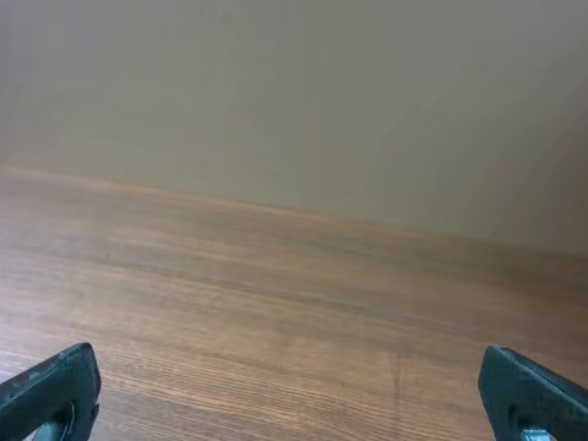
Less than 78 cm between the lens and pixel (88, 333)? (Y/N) Y
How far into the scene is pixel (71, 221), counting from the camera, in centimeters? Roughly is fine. 53 cm
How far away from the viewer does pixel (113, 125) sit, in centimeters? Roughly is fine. 63 cm
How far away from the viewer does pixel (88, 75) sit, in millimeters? 596 mm
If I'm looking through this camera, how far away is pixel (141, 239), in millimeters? 507 mm
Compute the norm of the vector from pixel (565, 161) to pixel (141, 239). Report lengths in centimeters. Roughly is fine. 58 cm
